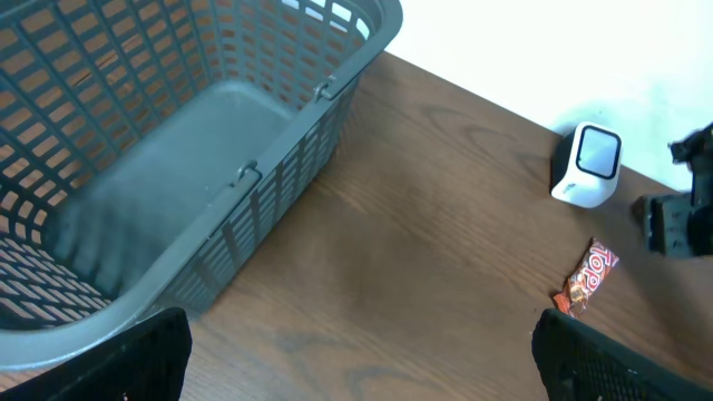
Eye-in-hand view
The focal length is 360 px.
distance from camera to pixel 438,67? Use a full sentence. Along the camera's viewing axis, pixel 438,67 is 70.7 centimeters out.
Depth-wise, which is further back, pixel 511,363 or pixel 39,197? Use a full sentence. Looking at pixel 511,363 and pixel 39,197, the one further back is pixel 511,363.
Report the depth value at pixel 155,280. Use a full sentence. Pixel 155,280 is at a depth of 20.6 centimeters.
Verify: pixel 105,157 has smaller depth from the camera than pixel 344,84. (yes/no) No
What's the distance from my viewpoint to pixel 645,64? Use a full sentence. The z-distance from the camera to pixel 645,64 is 54.7 centimeters.
